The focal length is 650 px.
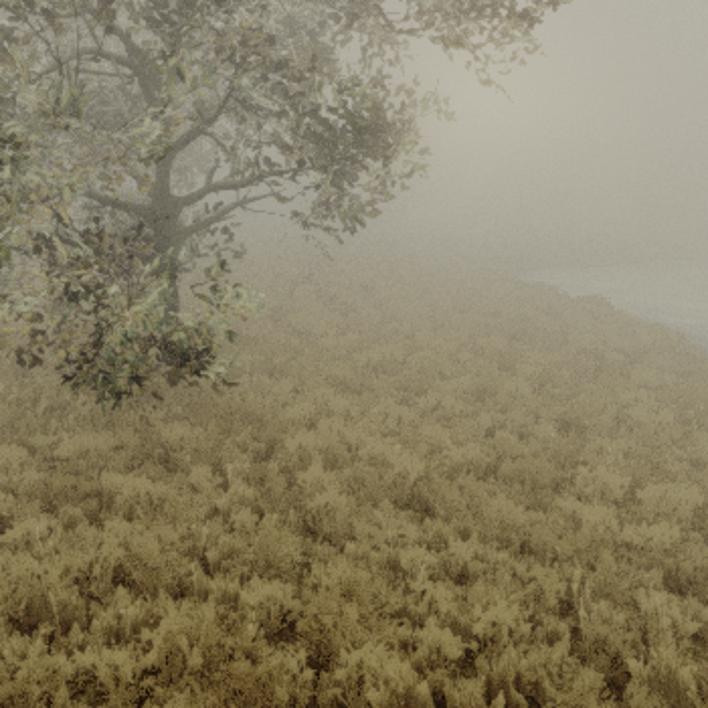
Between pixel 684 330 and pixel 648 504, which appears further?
pixel 684 330

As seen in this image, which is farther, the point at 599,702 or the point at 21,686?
the point at 599,702

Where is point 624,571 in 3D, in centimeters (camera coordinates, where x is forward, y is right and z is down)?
(762, 292, 235)

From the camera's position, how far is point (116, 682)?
545cm

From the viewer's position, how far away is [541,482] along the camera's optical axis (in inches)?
354

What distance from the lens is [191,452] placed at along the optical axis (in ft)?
30.5

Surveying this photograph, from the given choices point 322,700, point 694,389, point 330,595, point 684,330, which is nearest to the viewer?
point 322,700

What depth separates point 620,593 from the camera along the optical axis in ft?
22.8

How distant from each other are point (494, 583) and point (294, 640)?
2203mm

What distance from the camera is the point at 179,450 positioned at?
9330 mm

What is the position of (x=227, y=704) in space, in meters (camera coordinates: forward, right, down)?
(5.08, -0.99, 2.64)

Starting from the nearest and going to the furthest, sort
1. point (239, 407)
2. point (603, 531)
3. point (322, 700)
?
point (322, 700) < point (603, 531) < point (239, 407)

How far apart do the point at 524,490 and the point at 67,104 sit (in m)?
7.36

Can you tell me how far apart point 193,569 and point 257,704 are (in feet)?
5.39

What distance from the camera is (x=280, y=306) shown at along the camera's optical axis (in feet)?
63.7

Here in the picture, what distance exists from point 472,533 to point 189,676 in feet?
12.7

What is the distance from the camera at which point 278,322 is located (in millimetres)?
17757

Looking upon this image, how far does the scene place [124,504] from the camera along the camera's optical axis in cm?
752

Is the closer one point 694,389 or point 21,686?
point 21,686

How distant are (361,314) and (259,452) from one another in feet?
33.3

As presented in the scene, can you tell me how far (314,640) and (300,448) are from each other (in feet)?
13.1
